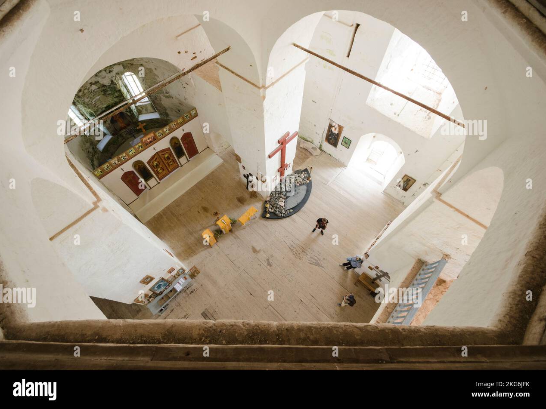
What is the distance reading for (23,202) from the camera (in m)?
2.65

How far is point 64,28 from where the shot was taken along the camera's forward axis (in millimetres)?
3116

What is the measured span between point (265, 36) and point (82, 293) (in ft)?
16.9

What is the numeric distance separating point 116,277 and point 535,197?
21.0ft

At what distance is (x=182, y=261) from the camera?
26.4ft

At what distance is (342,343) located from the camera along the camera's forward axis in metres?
1.62

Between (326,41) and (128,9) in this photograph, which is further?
(326,41)

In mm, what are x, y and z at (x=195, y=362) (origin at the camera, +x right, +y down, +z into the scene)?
(-407, 828, 1372)

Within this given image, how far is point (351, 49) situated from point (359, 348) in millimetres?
7759

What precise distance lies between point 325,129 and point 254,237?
484 cm

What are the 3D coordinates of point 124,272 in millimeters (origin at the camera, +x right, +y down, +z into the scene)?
(-3100, 1416, 5445)

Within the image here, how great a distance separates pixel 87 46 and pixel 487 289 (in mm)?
5143

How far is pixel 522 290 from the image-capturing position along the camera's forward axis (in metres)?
1.70

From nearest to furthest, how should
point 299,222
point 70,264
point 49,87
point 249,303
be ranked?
1. point 49,87
2. point 70,264
3. point 249,303
4. point 299,222

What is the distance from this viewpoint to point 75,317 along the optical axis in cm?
231

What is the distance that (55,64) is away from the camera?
3.21 metres

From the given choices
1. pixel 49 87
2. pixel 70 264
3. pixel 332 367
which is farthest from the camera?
pixel 70 264

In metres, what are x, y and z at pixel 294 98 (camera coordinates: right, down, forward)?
(0.57, -2.83, 7.00)

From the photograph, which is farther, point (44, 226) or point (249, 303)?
point (249, 303)

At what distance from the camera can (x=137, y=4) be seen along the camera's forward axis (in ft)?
11.8

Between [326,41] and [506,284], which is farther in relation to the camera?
[326,41]

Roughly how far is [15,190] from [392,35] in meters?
7.56

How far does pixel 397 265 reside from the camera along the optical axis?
6.57 m
